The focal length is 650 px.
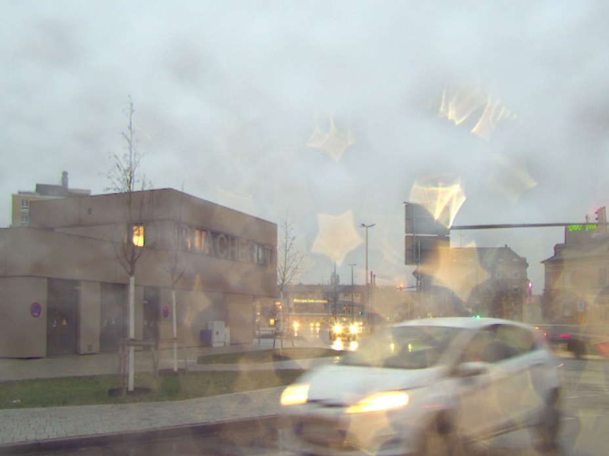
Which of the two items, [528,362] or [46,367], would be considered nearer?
[528,362]

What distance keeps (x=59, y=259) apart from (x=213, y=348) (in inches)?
300

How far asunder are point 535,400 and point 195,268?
88.6 feet

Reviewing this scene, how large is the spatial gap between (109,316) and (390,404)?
22784 millimetres

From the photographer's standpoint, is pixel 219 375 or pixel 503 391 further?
pixel 219 375

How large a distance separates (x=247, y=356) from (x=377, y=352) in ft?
60.1

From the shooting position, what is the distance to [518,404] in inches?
285

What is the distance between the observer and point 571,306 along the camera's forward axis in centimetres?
5996

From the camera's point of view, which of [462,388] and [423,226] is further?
[423,226]

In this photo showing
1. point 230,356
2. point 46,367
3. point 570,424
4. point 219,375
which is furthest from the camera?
point 230,356

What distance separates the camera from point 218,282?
35.6m

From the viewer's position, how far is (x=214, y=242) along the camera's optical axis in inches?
1396

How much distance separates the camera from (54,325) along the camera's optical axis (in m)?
24.0

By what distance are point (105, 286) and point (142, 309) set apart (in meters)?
2.79

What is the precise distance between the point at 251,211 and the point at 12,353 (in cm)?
1963

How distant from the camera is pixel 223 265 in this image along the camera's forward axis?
36122 mm

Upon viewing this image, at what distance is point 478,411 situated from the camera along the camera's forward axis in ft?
21.6

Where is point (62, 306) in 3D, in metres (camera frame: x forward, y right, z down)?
(24.39, -9.37, 2.90)

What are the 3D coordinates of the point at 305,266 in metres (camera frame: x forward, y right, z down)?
(26.39, 0.01, 1.55)

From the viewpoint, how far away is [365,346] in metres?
6.76

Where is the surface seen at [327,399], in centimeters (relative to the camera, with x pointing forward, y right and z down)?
(656, 24, 170)

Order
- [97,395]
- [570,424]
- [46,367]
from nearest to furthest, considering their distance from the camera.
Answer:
[570,424] < [97,395] < [46,367]

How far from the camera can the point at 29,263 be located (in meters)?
22.6
